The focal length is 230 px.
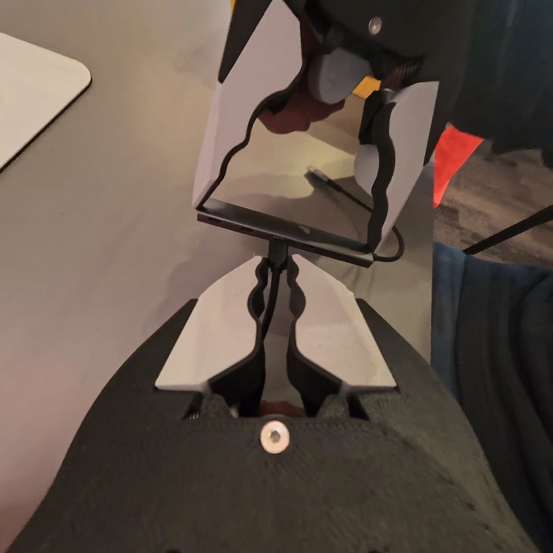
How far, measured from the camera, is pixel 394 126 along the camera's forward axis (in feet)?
0.417

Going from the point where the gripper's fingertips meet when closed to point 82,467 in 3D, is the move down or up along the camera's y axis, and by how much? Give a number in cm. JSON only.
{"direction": "down", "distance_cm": 5.0}

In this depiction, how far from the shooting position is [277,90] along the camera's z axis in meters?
0.113

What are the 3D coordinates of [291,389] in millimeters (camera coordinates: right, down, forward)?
(11, 87, 178)

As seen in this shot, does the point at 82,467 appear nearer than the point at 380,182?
Yes

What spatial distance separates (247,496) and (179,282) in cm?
17.3

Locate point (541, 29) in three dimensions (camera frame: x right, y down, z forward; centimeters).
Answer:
(18.1, -16.9, 15.9)

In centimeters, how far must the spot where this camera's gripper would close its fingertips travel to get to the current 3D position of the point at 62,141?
24.7

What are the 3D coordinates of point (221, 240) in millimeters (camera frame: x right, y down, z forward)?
(-51, -33, 214)

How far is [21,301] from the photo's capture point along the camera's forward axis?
166mm

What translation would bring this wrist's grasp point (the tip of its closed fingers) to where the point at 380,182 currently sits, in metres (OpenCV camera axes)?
(0.066, -0.049, 0.005)

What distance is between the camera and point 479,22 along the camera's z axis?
162 mm

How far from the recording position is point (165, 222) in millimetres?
210

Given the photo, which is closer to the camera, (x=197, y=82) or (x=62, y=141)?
(x=62, y=141)

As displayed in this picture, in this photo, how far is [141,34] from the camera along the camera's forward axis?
29.9 centimetres

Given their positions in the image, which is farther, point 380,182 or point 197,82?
point 197,82

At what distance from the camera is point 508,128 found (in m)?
0.212

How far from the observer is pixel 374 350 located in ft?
0.236

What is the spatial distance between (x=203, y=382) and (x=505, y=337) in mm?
304

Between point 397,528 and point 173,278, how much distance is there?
0.627ft

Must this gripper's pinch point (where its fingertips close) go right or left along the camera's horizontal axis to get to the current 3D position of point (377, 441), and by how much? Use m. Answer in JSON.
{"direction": "right", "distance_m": 0.021}

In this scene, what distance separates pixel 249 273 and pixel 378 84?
0.370 meters

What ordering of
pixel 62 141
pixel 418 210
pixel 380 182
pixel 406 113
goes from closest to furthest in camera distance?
pixel 406 113
pixel 380 182
pixel 62 141
pixel 418 210

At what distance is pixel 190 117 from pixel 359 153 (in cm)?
20.0

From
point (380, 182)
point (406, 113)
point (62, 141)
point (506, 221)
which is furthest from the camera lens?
point (506, 221)

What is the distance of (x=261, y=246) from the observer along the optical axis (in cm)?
22.0

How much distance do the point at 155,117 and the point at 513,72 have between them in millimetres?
323
